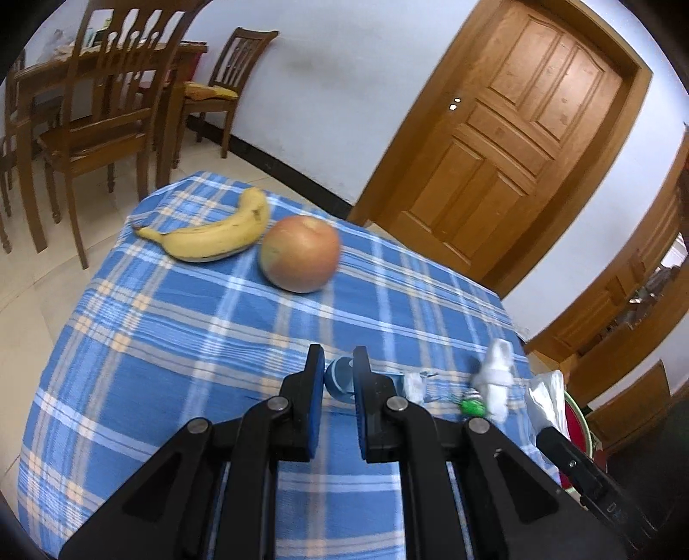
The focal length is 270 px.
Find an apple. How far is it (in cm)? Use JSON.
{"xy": [300, 254], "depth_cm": 20.2}
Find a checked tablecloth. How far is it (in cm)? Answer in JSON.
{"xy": [172, 345], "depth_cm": 15.4}
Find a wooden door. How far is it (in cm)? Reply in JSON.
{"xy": [517, 129], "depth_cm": 101.2}
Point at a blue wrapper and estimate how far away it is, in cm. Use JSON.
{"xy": [339, 379], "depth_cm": 12.1}
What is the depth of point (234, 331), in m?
0.185
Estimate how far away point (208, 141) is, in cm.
159.1
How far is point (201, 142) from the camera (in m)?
1.543
